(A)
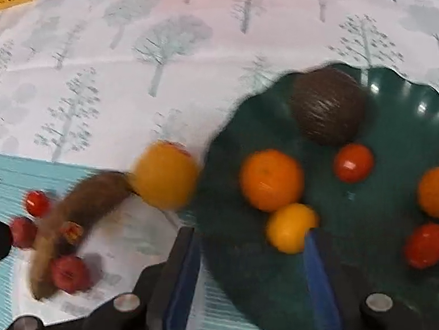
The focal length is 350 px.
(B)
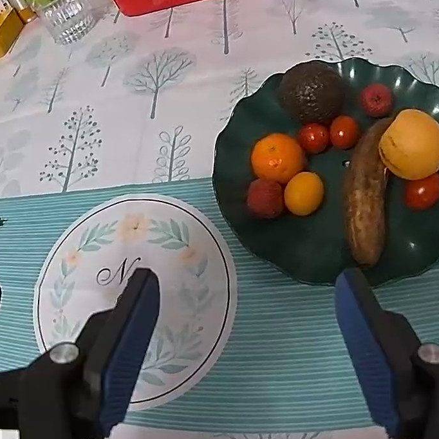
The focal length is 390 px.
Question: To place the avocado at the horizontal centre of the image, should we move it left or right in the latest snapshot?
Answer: left

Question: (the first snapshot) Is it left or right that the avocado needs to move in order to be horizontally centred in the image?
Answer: left

